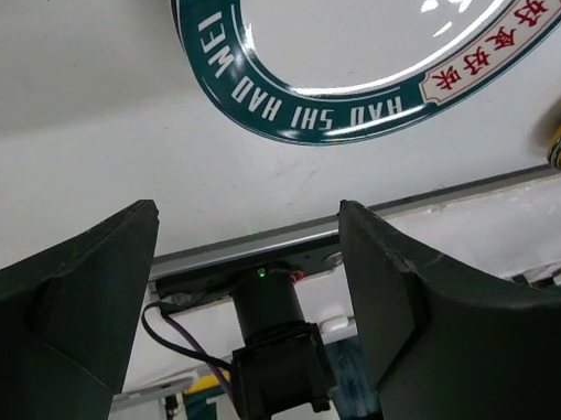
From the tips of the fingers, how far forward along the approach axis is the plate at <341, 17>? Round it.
9 cm

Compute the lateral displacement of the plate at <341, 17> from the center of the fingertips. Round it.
4 cm right

